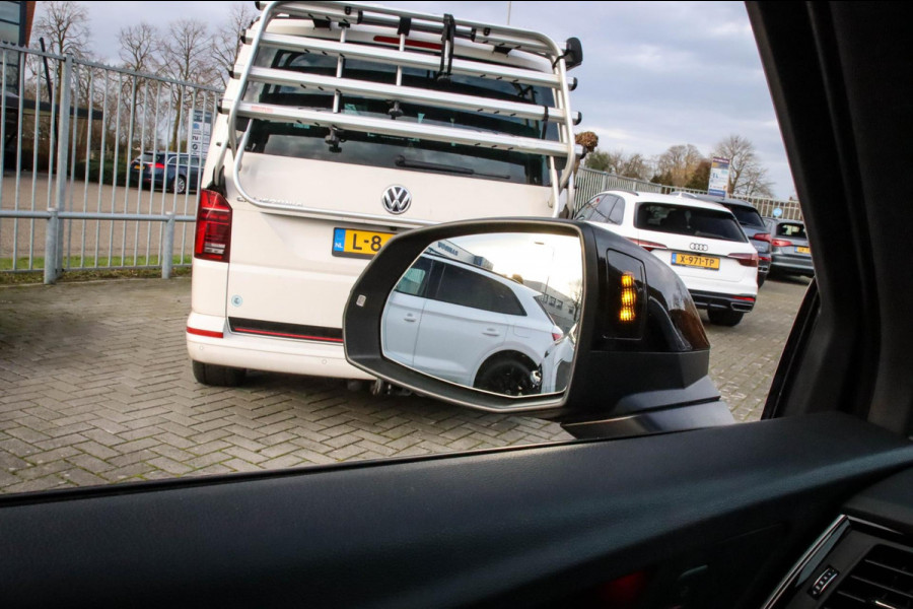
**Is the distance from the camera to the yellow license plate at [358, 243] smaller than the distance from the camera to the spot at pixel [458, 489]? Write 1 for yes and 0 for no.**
0

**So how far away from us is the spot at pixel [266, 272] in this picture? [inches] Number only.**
185.3

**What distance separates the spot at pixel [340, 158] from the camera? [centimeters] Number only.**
474.7

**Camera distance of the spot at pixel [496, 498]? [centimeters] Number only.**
216.4

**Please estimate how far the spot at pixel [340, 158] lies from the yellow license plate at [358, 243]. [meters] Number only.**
0.367

